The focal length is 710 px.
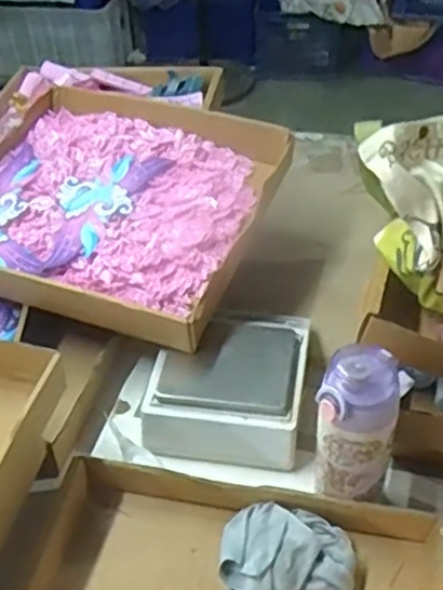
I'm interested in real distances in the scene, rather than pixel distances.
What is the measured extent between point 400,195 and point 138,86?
2.534 feet

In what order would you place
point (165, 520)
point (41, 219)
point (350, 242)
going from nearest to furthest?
point (165, 520) → point (41, 219) → point (350, 242)

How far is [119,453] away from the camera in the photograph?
32.23 inches

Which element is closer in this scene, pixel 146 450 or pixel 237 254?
pixel 146 450

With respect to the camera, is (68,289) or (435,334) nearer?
(435,334)

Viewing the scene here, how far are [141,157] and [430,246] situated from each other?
48.2 cm

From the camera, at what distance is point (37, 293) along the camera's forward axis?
89.0 cm

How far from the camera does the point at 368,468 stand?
0.654 m

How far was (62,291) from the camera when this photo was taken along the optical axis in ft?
2.881

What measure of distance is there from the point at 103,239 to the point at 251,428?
0.325 m

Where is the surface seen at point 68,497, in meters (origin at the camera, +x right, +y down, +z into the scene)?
(-0.155, 0.206, 0.709)

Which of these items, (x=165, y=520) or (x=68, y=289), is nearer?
(x=165, y=520)

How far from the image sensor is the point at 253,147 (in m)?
1.026

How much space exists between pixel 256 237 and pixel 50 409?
42.8 centimetres

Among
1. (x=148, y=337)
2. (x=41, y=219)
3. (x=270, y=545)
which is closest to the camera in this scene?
(x=270, y=545)

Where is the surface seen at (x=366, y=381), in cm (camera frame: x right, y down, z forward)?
(12.3, 7.4, 60.3)

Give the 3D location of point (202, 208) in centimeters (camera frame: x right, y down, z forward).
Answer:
(-2.6, -11.5, 96.0)

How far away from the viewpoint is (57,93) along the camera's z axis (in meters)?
1.105

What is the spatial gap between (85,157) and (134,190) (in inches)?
3.82

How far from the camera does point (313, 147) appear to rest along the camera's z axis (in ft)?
4.319

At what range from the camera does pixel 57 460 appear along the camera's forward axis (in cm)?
77.2

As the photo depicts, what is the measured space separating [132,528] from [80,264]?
1.102 ft

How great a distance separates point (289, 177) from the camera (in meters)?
1.200
